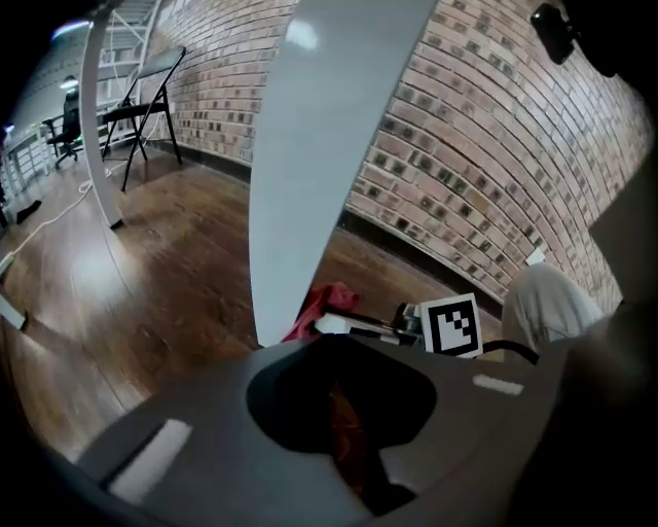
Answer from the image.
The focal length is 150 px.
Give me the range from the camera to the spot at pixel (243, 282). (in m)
About 0.352m.
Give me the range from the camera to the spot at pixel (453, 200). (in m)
About 0.460m.
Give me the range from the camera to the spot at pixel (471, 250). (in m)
About 0.524m.
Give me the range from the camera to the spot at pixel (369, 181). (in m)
About 0.540m.
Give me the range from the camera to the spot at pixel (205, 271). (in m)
About 0.332m.
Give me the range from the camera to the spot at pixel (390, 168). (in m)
About 0.488m.
